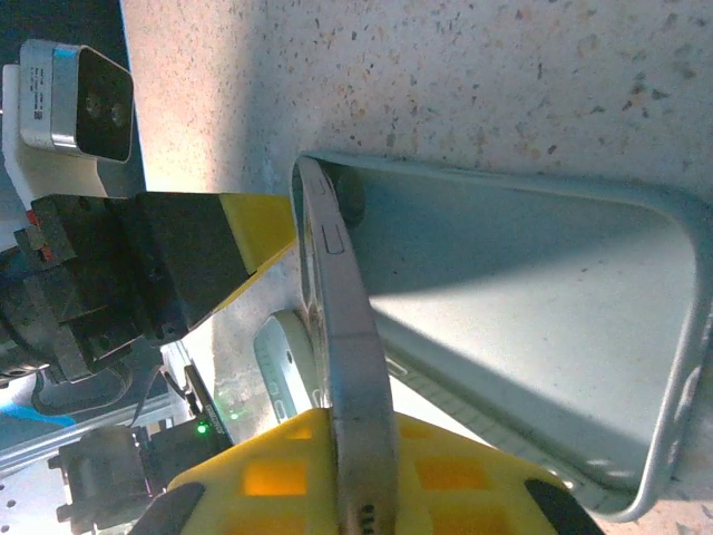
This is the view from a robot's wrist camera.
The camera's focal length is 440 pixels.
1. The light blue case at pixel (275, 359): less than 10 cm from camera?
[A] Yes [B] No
B
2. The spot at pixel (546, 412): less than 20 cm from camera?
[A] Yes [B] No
A
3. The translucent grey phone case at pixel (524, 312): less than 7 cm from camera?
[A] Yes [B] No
B
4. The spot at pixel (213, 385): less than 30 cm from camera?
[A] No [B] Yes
A
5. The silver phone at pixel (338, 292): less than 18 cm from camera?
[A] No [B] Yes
B
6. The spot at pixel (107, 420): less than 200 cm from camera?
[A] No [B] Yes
B
